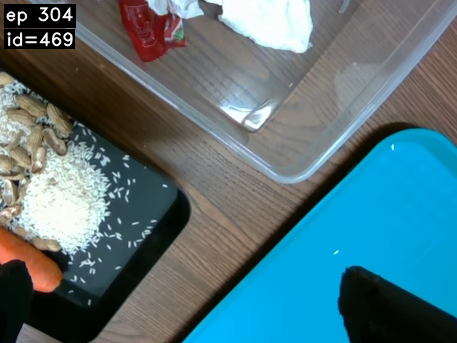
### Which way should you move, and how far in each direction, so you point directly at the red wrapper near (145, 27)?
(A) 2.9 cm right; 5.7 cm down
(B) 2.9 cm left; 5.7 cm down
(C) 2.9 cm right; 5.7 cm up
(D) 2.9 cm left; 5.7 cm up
D

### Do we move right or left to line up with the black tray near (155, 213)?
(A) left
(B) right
A

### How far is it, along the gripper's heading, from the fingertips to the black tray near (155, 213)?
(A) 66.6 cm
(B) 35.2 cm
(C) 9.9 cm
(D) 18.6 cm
D

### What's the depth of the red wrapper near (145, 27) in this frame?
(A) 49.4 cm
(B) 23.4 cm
B

